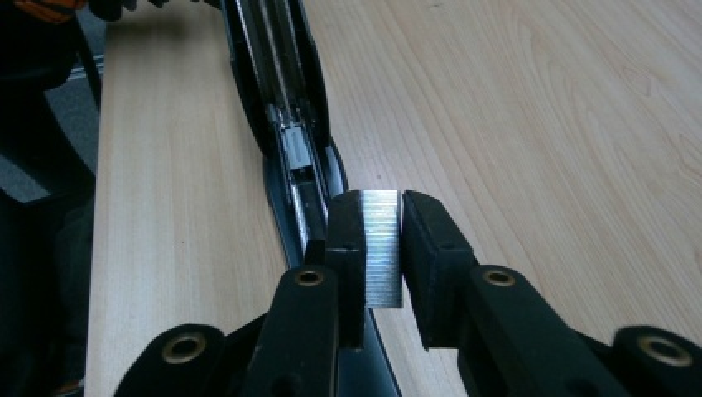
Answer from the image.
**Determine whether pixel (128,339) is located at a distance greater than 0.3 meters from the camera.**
No.

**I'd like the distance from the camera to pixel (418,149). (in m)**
I'd estimate 0.26 meters.

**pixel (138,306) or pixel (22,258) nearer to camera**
Pixel (138,306) sits closer.

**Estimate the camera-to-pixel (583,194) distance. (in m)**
0.24 meters, roughly.

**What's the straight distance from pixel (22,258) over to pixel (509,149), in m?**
My estimate is 0.37 meters.

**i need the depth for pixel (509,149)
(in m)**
Somewhere near 0.25 meters.

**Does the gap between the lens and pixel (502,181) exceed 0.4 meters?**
No.

